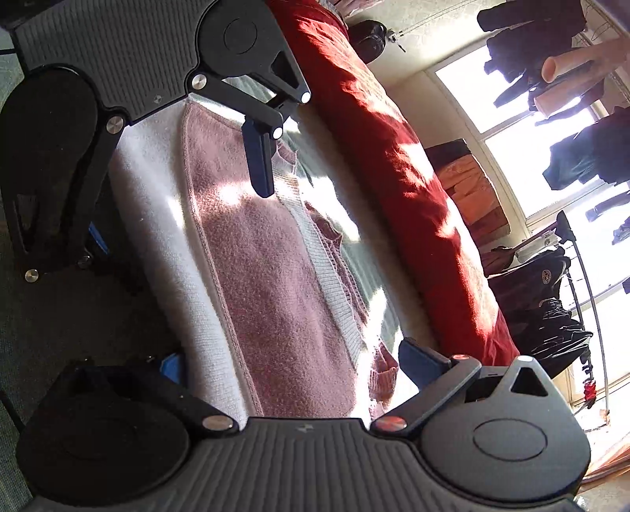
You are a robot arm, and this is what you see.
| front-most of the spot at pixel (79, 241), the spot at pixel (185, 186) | The spot at pixel (79, 241). |
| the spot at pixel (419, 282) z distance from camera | 0.574 meters. |
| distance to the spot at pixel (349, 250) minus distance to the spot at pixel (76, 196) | 0.335 meters. |
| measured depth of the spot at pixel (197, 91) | 0.096 meters. |
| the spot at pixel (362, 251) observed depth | 0.456 meters. |
